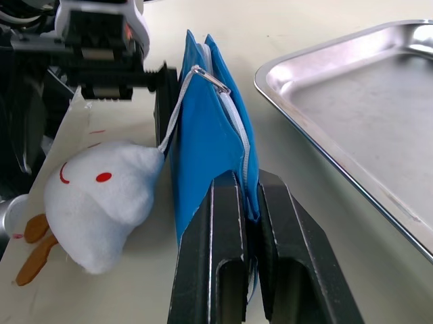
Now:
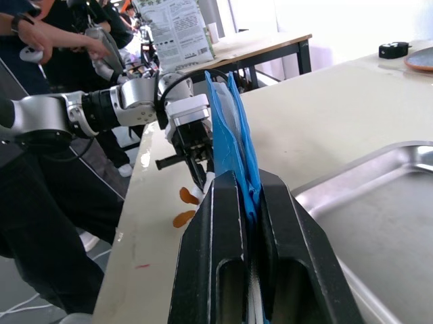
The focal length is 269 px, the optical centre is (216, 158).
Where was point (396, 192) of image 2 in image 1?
[383, 71]
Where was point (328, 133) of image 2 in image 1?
[317, 22]
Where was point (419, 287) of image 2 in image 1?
[394, 147]
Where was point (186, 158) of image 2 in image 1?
moved
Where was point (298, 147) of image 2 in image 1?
[282, 33]
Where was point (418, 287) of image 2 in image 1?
[393, 147]
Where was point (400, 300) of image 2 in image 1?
[373, 157]
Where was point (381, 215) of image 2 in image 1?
[365, 90]
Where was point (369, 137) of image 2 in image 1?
[361, 26]
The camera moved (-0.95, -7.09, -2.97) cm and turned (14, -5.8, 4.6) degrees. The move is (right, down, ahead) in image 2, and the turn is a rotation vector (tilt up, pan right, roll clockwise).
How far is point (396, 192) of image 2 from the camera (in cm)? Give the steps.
Match in image 1: (383, 71)
Lens distortion: small
Corrected for the turn = (383, 71) rotated by (-14, 5.8, -4.6) degrees = (407, 122)
Disparity in y = 122 - 192 = -70 px
Pixels from centre = 122 - 158 = -36 px
Depth = (focal length · move down - pixels from centre · move ahead) / disparity = (269 · (-7.09) - (-36) · (-2.97)) / (-70) = (-1907.21 - 106.92) / (-70) = -2014.13 / (-70) = 28.8 cm
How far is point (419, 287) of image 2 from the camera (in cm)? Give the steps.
Match in image 1: (394, 147)
Lens distortion: small
Corrected for the turn = (394, 147) rotated by (-14, 5.8, -4.6) degrees = (440, 198)
Disparity in y = 198 - 287 = -89 px
Pixels from centre = 198 - 158 = 40 px
Depth = (focal length · move down - pixels from centre · move ahead) / disparity = (269 · (-7.09) - 40 · (-2.97)) / (-89) = (-1907.21 - (-118.8)) / (-89) = -1788.41 / (-89) = 20.1 cm
